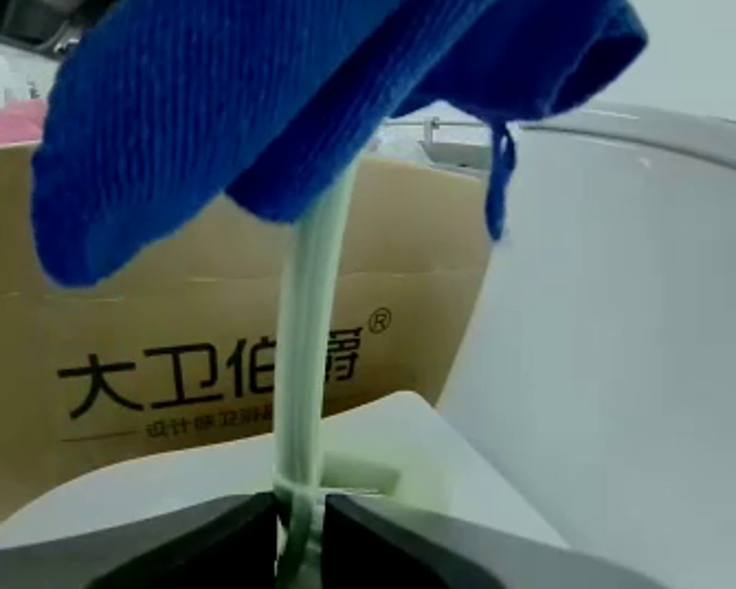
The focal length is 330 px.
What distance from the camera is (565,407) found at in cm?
24.8

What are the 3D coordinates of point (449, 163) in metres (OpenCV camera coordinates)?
(0.153, -0.240, 0.610)

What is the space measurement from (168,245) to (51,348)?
0.517 ft

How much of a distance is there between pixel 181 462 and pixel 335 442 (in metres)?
0.132

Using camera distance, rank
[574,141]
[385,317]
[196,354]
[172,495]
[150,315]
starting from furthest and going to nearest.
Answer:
[385,317] > [196,354] > [150,315] > [574,141] > [172,495]

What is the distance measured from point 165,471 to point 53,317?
18.1 cm

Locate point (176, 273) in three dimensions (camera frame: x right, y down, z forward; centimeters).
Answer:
(-17.6, -2.3, 27.5)

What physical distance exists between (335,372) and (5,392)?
39.0cm

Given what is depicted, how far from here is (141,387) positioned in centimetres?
28.6

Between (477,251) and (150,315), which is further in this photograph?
(477,251)

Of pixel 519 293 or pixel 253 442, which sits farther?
pixel 519 293

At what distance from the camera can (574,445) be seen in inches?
9.36

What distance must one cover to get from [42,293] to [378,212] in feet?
1.136

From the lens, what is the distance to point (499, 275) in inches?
12.12

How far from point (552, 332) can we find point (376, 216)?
0.684 feet

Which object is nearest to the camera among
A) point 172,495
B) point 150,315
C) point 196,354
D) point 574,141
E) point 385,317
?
point 172,495

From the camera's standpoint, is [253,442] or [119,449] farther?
[119,449]

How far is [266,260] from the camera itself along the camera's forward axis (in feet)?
1.053

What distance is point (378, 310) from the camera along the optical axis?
42.1 cm

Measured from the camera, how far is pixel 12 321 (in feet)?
0.635

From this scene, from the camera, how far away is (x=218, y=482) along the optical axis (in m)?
0.209

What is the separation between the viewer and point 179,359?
11.90 inches

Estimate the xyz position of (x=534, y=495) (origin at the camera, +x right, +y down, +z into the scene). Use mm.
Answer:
(157, 172, 258)
